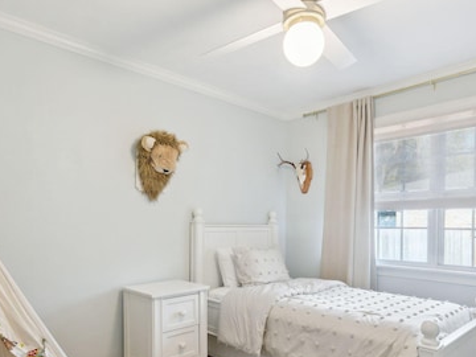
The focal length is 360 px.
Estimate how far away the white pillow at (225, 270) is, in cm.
335.5
